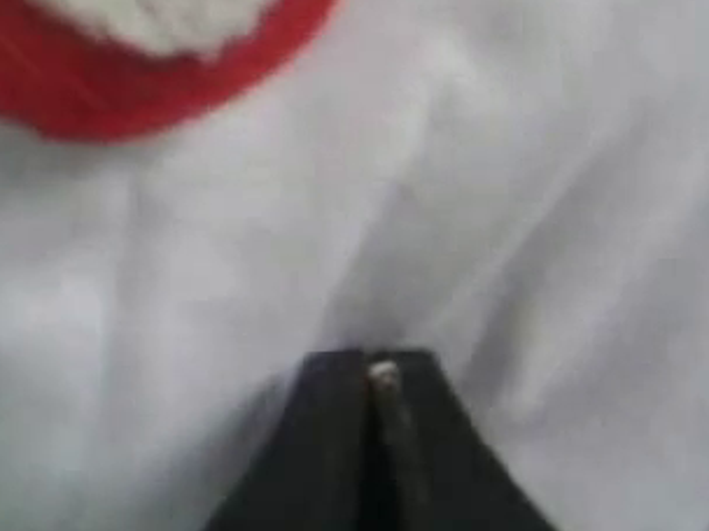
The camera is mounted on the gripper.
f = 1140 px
<question>How far does the fabric located at (661,94) sit from the spot at (441,289)?
(a) 3.2 cm (b) 0.8 cm (c) 1.6 cm</question>
<answer>(a) 3.2 cm</answer>
<question>How far into the scene is the spot at (469,499), counting from the camera?
(a) 17.1 cm (b) 4.5 cm (c) 2.3 cm (d) 8.8 cm</question>
<answer>(d) 8.8 cm</answer>
<question>Please report the distance between the lens and the spot at (509,355).
(a) 12.7 cm (b) 7.7 cm (c) 21.1 cm (d) 35.1 cm</question>
<answer>(a) 12.7 cm</answer>
<question>Distance of the spot at (479,224) relative to the spot at (148,271)?
(a) 1.7 cm (b) 0.8 cm (c) 3.5 cm (d) 0.4 cm</question>
<answer>(c) 3.5 cm</answer>
<question>what depth is the spot at (113,266) at
(a) 20.8 cm (b) 2.8 cm (c) 10.7 cm (d) 5.5 cm</question>
<answer>(c) 10.7 cm</answer>
<question>Range to the fabric located at (661,94)?
(a) 12.3 cm (b) 5.7 cm (c) 2.6 cm</question>
<answer>(a) 12.3 cm</answer>
<question>please estimate depth for the spot at (148,271)
(a) 5.2 cm (b) 10.8 cm (c) 22.6 cm (d) 47.4 cm</question>
<answer>(b) 10.8 cm</answer>
<question>Please report the distance between the lens and the spot at (479,224).
(a) 45.3 cm (b) 29.2 cm (c) 12.1 cm (d) 18.8 cm</question>
<answer>(c) 12.1 cm</answer>
